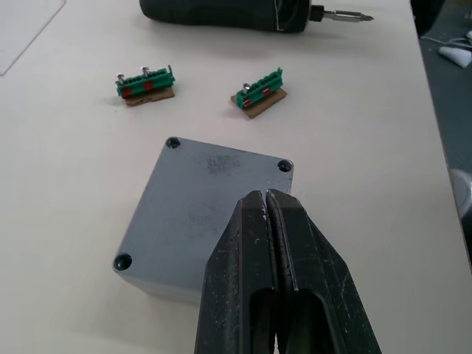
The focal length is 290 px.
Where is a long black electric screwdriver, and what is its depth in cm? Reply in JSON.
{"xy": [221, 10], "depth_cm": 26.9}
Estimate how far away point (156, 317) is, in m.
0.149
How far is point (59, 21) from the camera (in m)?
0.291
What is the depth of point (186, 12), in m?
0.273
